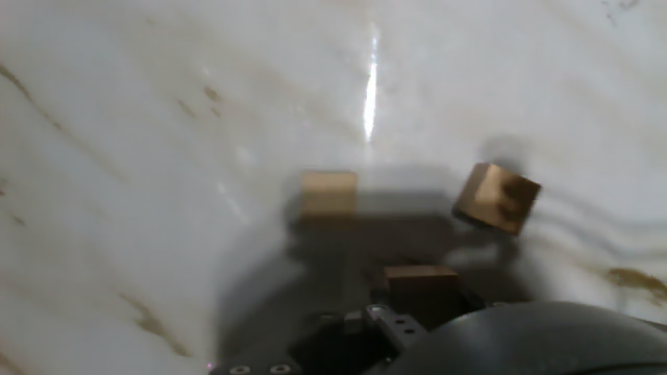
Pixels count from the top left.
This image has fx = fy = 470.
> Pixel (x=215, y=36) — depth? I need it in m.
0.273 metres
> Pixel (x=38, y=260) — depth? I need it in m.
0.284 metres
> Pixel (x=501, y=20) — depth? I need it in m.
0.271 metres
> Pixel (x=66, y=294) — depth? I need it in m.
0.285 metres
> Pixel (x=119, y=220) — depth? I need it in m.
0.281 metres
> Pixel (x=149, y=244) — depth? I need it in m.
0.282 metres
